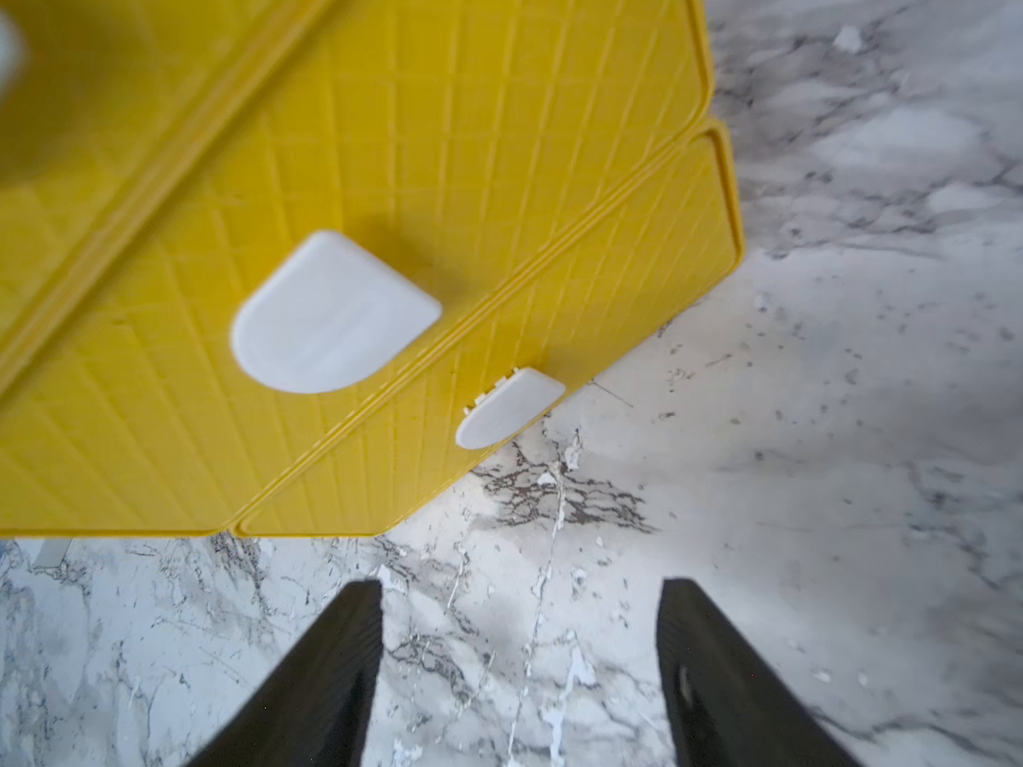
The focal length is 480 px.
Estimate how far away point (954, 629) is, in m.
0.121
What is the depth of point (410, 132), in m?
0.083
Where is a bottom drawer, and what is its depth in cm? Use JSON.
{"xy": [666, 245], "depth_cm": 14.2}
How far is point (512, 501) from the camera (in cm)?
19.4
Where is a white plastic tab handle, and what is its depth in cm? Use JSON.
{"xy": [338, 313], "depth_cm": 9.4}
